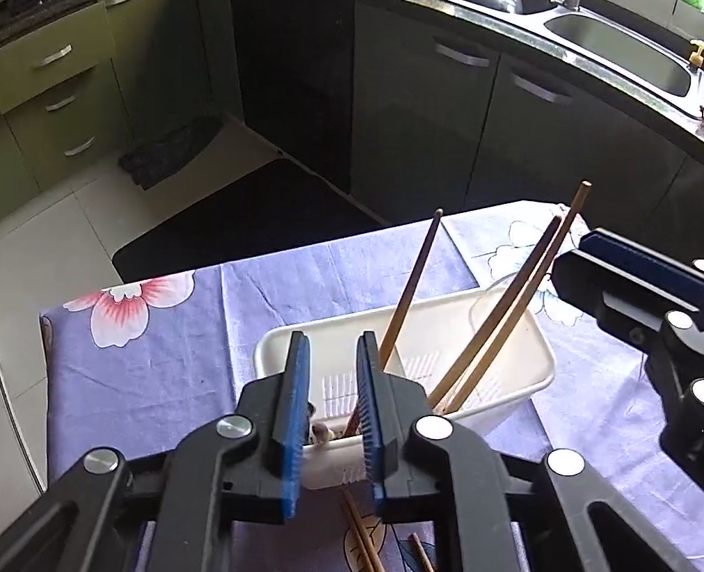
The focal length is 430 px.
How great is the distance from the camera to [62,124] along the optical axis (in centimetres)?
127.1

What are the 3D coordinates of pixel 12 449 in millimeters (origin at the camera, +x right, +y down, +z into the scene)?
(-980, 521, 901)

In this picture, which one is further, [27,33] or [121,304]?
[27,33]

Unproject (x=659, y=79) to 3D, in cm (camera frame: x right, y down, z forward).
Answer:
(77.8, -48.2, 77.0)

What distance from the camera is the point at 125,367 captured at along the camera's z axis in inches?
14.01

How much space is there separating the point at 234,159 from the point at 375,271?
1.419 meters

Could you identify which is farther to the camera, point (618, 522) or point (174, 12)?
point (174, 12)

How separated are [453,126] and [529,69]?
26.0 centimetres

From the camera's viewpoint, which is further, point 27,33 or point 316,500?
point 27,33

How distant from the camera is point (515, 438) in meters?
0.330

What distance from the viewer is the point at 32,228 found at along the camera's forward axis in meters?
1.393

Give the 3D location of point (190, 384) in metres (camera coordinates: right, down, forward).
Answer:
(-0.140, 0.089, 0.352)

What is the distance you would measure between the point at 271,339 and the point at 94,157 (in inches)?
68.07

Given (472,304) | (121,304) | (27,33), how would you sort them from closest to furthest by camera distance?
(472,304) < (121,304) < (27,33)

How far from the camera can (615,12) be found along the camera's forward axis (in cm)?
84.7

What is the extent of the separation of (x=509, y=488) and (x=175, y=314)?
1.246 ft

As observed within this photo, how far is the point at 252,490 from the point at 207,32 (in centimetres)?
177.7

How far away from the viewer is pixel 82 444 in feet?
1.007

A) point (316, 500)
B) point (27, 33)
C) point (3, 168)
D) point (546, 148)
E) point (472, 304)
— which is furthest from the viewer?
point (3, 168)

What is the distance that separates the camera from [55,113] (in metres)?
1.214

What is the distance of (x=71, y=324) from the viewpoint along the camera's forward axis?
0.376 metres

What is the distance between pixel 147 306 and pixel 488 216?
1.279 ft

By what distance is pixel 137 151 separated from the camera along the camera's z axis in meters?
1.638
